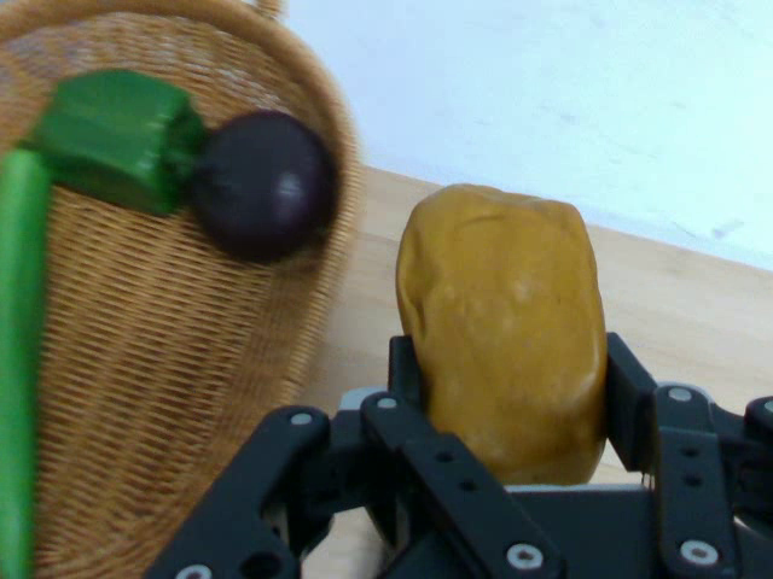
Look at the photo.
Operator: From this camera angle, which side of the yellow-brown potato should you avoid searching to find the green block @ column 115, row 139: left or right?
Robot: Right
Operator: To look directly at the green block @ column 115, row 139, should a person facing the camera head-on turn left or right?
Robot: Right
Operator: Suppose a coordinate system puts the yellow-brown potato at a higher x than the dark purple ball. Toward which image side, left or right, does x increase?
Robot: Right
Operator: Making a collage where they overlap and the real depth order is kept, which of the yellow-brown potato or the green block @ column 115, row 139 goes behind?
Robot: The green block
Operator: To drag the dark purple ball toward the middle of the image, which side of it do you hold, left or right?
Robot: Right
